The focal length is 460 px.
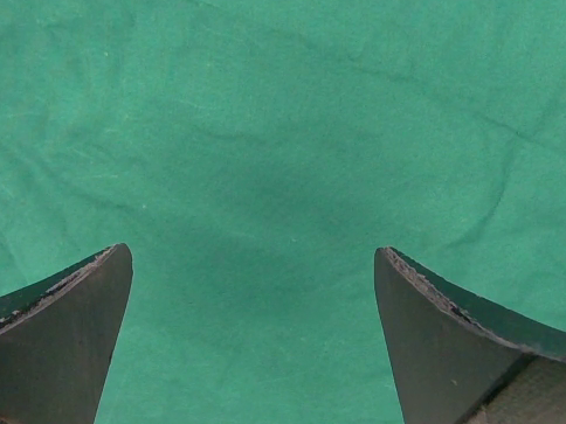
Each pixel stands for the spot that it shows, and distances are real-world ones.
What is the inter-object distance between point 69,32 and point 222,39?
8.8cm

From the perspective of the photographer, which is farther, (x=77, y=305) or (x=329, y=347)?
(x=329, y=347)

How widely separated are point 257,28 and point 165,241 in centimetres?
13.8

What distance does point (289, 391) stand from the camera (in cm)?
30.3

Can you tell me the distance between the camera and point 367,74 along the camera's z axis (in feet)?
0.891

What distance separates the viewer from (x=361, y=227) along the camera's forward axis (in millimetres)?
287

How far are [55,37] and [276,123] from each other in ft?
0.446

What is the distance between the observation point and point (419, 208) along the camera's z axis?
11.31 inches

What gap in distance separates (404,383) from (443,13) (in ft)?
0.746

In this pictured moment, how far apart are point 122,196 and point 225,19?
0.121 meters

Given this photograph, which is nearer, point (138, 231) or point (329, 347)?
point (138, 231)

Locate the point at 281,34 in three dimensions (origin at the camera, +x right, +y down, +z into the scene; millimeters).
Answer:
(-1, -103, 264)

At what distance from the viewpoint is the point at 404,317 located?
0.120 metres

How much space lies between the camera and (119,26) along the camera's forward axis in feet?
0.843

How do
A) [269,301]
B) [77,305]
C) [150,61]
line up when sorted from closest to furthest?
[77,305], [150,61], [269,301]

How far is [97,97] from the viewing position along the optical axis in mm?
263

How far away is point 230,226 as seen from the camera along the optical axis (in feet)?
0.922

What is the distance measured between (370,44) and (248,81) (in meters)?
0.074

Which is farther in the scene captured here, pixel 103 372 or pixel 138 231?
pixel 138 231

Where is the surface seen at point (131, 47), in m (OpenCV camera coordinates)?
(-0.087, -0.095, 0.259)

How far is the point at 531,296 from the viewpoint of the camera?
30.2 cm

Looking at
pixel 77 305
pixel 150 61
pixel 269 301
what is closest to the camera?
pixel 77 305

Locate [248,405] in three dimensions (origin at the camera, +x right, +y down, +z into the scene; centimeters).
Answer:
(-2.3, 12.7, 30.3)
